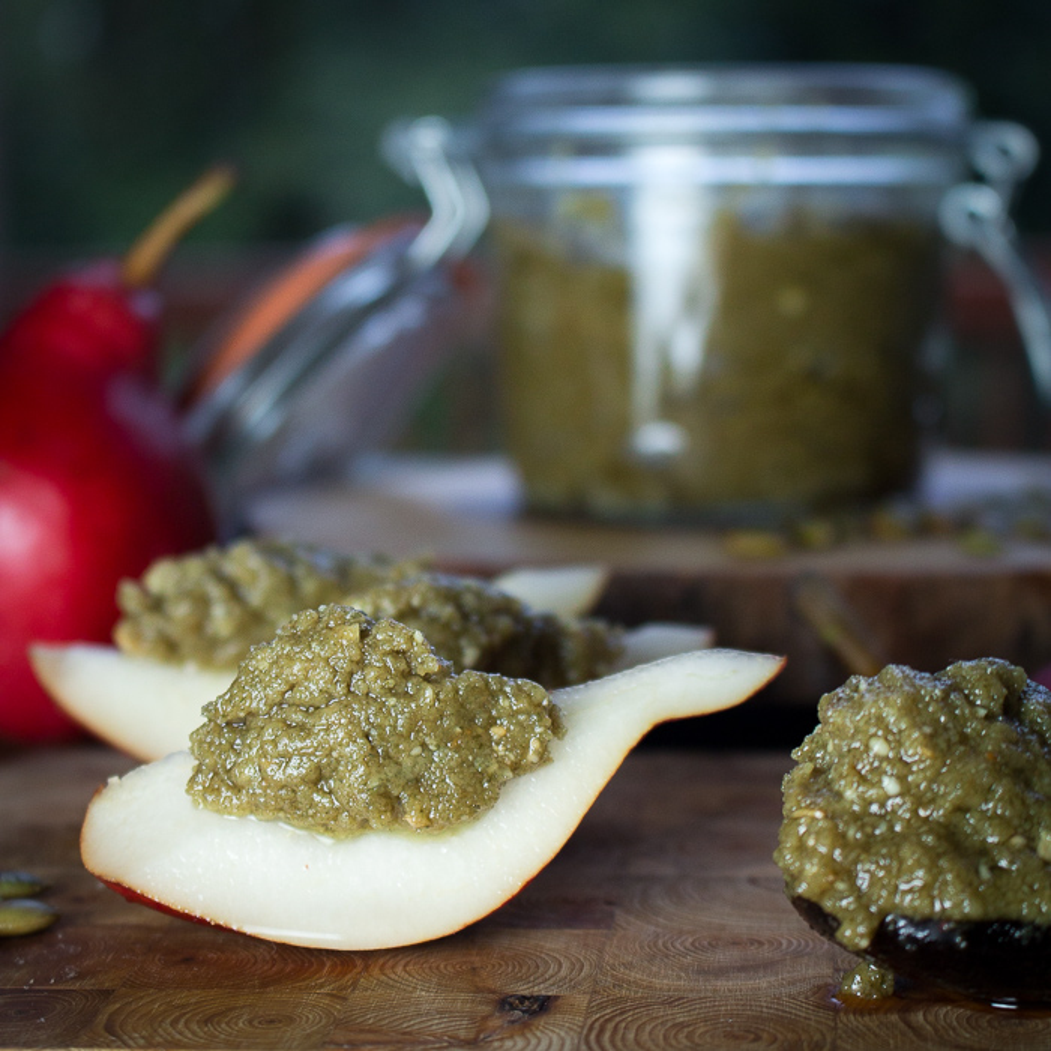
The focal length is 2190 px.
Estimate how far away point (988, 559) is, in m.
0.399
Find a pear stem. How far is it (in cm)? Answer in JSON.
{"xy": [174, 225], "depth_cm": 40.7}
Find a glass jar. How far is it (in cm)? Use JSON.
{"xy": [718, 281], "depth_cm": 41.0}
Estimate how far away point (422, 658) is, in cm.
28.8
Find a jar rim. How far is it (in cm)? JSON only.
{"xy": [727, 99], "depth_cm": 40.9}
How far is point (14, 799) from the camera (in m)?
0.341
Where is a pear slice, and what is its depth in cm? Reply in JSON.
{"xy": [394, 867], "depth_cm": 28.9}
